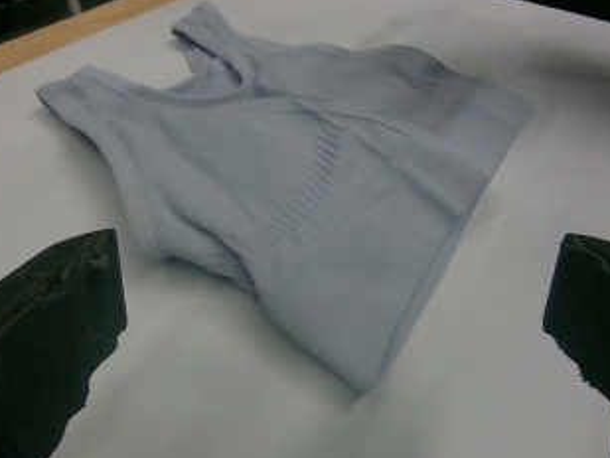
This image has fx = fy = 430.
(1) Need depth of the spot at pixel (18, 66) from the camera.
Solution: 17in from the camera.
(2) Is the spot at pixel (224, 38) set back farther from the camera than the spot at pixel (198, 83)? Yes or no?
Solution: Yes.
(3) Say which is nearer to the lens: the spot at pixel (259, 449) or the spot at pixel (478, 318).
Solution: The spot at pixel (259, 449) is nearer.
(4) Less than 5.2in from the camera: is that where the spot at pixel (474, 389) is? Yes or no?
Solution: No.
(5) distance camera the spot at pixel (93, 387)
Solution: The camera is 8in from the spot at pixel (93, 387).
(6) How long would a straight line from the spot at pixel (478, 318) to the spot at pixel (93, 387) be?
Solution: My estimate is 8in.
